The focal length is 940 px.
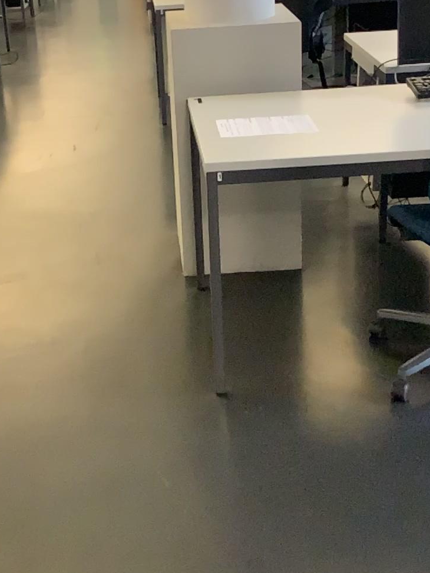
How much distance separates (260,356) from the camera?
3.07 meters

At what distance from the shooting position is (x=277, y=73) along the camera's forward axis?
3.40 meters

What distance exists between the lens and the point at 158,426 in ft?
8.90

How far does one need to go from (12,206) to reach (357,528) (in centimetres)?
269

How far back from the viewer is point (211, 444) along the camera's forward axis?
262 centimetres

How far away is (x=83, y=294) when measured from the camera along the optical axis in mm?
3541

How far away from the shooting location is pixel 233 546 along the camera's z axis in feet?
7.33

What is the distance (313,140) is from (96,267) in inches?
52.5

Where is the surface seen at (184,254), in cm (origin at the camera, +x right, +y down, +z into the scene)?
(-12, -12, 368)

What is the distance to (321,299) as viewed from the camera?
3.44m

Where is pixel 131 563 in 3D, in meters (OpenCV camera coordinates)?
(-0.19, 0.63, 2.19)

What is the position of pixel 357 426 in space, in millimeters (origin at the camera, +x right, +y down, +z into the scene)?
(394, 388, 2682)

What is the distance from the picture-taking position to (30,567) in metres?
2.19

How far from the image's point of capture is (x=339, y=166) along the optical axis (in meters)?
2.56
